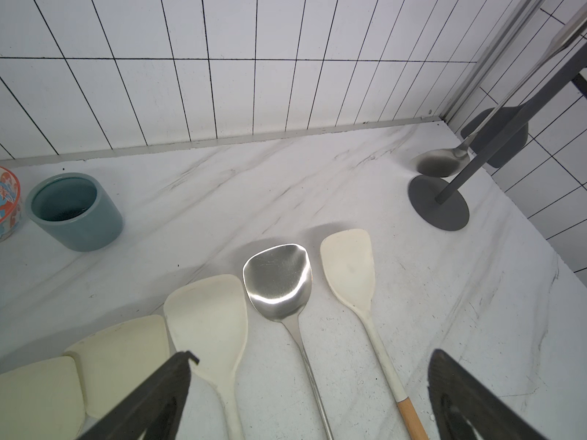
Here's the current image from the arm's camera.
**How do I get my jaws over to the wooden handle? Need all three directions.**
right: 0.139 m / down: 0.258 m / forward: 0.111 m

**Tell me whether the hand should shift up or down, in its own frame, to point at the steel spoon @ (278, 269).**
down

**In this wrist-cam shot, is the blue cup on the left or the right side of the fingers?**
left

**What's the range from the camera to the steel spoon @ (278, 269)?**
about 0.350 m

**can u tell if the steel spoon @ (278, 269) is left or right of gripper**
left

